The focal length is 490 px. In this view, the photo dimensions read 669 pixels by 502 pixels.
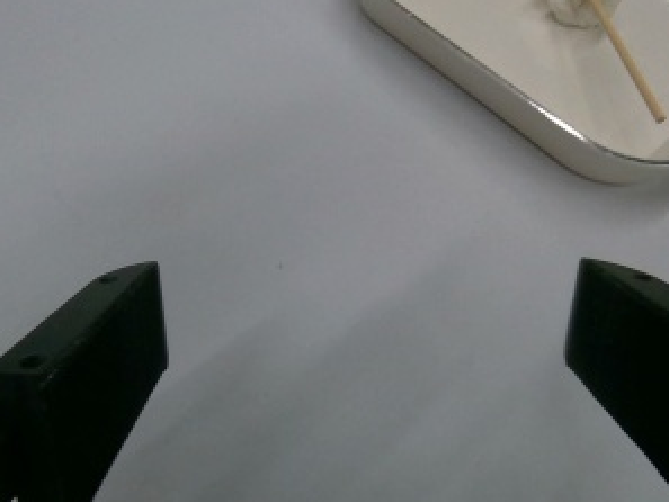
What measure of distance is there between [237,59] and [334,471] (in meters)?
0.145

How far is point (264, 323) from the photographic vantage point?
13.1 centimetres

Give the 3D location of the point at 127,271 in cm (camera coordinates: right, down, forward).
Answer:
(-3.7, 0.4, 8.6)

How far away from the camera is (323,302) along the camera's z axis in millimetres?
135

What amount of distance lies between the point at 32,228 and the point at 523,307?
0.471 ft

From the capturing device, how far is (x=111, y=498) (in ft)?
0.352

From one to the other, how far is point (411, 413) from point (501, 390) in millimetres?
25

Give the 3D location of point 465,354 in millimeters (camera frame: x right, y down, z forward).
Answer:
(35, 28, 131)

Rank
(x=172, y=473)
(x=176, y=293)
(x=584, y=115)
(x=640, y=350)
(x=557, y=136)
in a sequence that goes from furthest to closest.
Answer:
(x=584, y=115), (x=557, y=136), (x=176, y=293), (x=172, y=473), (x=640, y=350)

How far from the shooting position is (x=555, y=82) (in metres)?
0.183

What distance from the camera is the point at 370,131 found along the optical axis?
16.8 centimetres

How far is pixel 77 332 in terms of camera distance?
0.067 meters

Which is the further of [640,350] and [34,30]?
[34,30]

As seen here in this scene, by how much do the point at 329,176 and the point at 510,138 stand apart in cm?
6.5

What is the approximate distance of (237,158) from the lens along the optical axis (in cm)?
15.8

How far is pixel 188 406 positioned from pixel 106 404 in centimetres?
5.0

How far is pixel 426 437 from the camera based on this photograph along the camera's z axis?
0.120 m

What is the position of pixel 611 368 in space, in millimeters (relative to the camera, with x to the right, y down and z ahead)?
(48, 20, 86)

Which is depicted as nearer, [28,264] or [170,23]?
[28,264]

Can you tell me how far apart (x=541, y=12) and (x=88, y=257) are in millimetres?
197

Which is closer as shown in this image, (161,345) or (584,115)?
(161,345)

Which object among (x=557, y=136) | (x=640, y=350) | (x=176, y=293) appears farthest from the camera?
(x=557, y=136)

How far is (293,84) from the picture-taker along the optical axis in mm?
176
